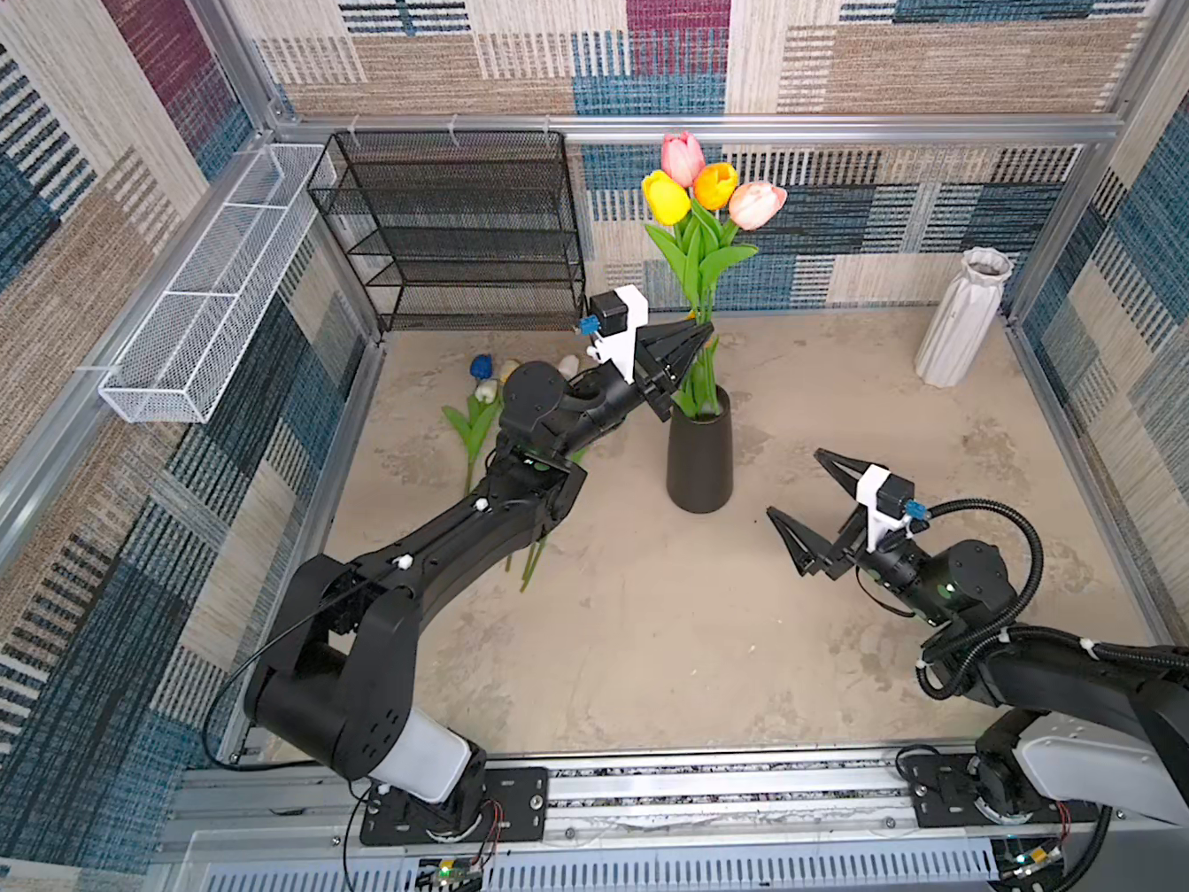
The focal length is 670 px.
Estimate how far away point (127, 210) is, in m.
0.710
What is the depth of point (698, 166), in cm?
56.3
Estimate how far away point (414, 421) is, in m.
1.076
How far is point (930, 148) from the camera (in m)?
1.041
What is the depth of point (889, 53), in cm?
91.8
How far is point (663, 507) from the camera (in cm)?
99.7
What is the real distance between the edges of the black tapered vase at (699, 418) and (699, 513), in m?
0.170
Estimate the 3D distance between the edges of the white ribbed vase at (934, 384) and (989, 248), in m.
0.236
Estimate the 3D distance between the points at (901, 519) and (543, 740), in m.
0.492
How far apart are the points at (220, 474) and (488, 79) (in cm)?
62.3
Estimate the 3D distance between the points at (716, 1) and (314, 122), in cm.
58.0
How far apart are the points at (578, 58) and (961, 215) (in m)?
0.678
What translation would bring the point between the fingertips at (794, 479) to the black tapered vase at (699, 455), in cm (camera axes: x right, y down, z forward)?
-10.0, -0.9, 15.9
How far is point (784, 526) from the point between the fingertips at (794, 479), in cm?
5.6
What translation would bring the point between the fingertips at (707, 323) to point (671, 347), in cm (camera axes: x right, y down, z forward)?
-3.8, 2.7, -3.7
